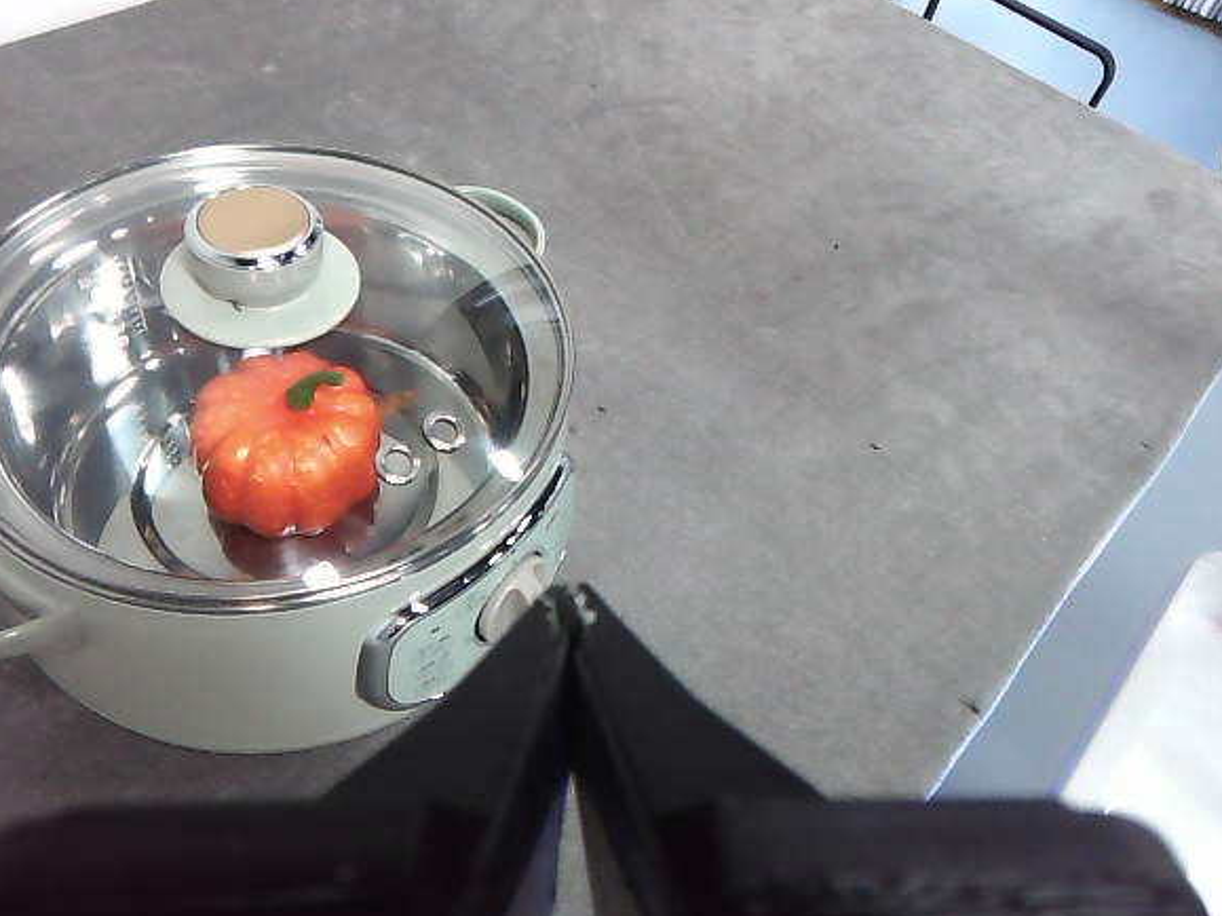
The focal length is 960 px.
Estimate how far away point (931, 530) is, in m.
0.529
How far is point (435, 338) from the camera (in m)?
0.482
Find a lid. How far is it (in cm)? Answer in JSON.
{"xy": [72, 357], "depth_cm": 40.8}
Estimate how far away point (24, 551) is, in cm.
31.7
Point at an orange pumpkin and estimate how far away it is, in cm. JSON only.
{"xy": [283, 423], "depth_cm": 39.6}
